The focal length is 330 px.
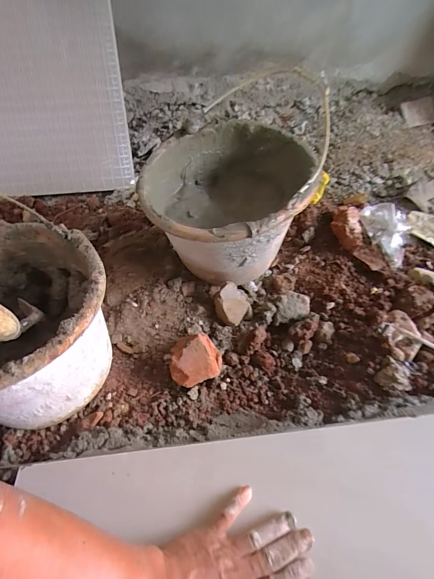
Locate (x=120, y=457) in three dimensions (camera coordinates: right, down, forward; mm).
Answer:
(-118, 205, 400)

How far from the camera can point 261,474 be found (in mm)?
382

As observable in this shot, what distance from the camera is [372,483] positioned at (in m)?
0.363

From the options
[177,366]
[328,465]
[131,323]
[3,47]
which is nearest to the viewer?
[328,465]

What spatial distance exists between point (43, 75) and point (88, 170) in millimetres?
212

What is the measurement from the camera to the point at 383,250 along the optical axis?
664 millimetres

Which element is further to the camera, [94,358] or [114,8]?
[114,8]

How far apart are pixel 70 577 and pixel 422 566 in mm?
321

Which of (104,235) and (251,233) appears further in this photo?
(104,235)

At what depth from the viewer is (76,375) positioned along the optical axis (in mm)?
403

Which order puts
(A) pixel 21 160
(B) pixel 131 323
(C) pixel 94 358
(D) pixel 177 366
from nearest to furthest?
(C) pixel 94 358 → (D) pixel 177 366 → (B) pixel 131 323 → (A) pixel 21 160

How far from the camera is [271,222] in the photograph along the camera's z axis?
444 mm

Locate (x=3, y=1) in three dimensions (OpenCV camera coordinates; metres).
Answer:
(-0.432, -0.581, 0.660)

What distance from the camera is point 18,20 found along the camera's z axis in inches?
26.46

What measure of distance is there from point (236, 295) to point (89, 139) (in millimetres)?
556

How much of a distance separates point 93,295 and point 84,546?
22.6 cm

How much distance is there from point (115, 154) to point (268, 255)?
20.44 inches

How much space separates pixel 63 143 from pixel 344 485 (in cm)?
88.2

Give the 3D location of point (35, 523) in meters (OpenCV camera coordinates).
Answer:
(-0.122, 0.157, 0.219)

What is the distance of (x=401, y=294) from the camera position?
0.575 meters

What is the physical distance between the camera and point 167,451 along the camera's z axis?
15.79 inches

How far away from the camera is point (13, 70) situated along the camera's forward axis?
74.4 centimetres
